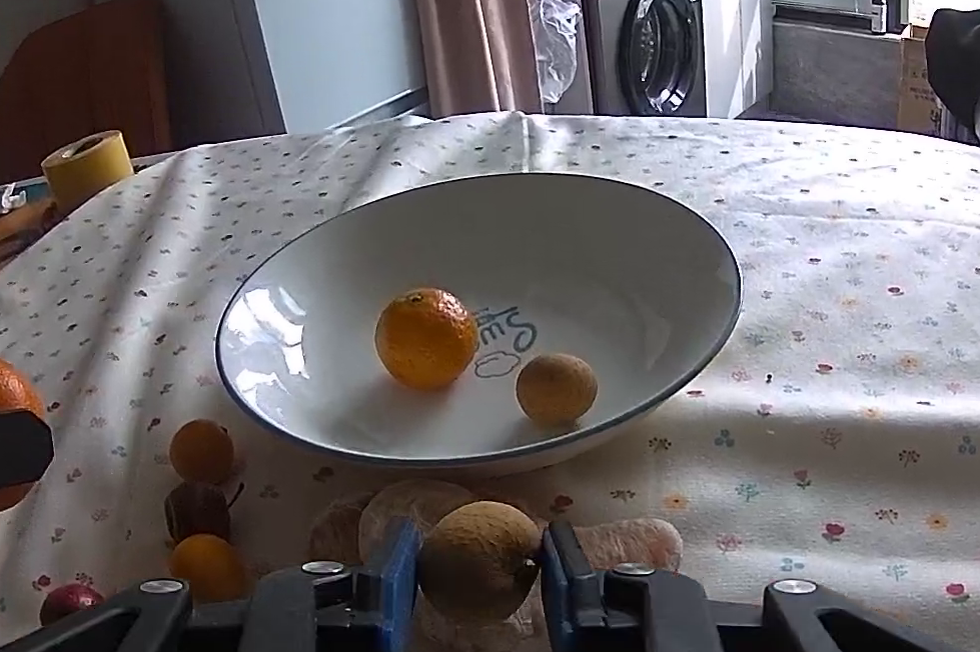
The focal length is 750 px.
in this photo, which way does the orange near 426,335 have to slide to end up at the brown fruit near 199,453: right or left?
Left
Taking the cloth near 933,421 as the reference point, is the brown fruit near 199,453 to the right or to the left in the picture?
Left
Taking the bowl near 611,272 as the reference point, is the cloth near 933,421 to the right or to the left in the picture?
Right
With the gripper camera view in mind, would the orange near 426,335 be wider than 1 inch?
Yes
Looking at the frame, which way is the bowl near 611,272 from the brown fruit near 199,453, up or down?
Up
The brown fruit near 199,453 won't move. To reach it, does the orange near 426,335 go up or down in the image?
Down
